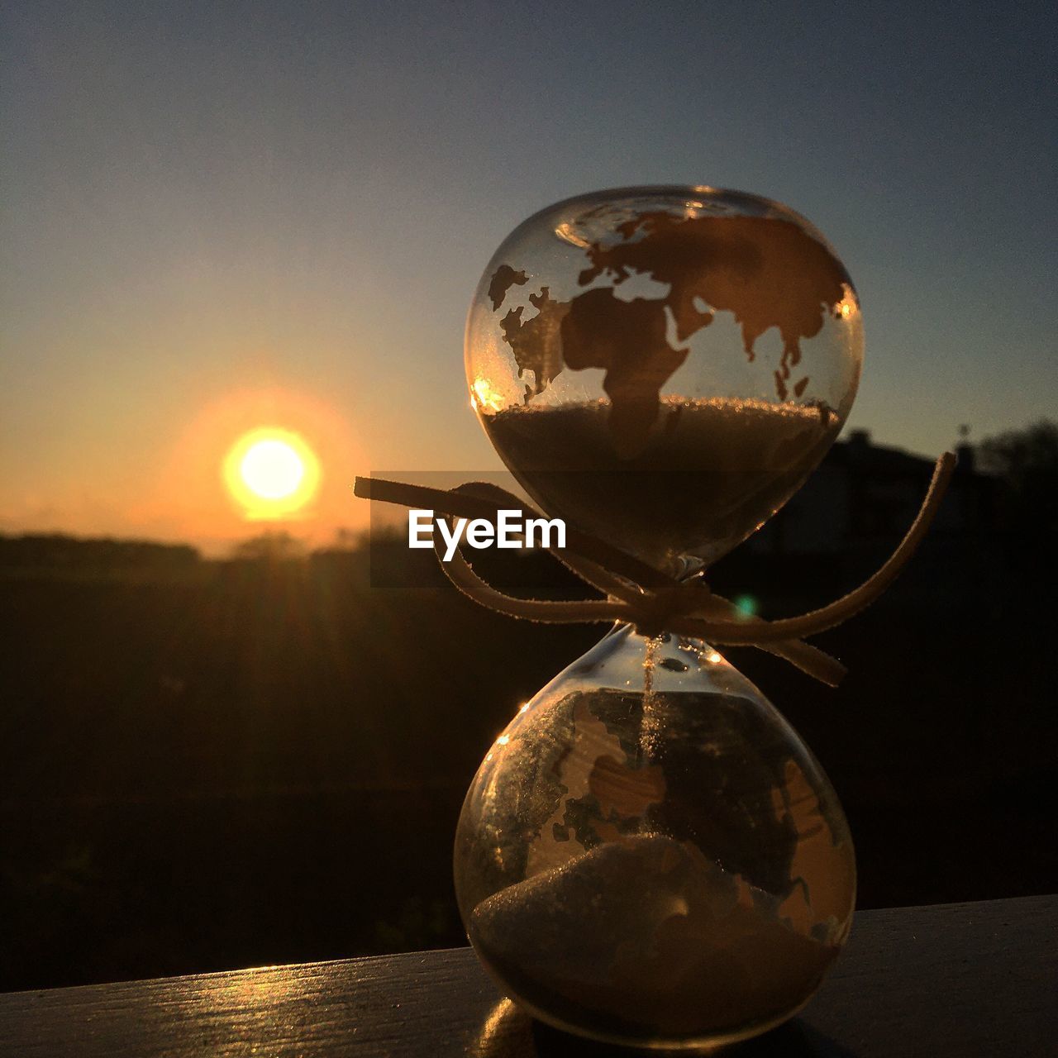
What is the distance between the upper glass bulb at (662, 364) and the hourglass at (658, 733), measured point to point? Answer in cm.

6.6

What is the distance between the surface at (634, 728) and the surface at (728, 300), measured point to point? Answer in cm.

7.7

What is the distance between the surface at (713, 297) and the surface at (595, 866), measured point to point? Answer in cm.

10.0

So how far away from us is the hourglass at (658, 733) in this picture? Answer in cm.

30.0

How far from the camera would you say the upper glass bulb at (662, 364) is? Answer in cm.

28.3

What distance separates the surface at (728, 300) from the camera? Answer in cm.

28.4

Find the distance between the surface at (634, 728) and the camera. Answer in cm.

30.2

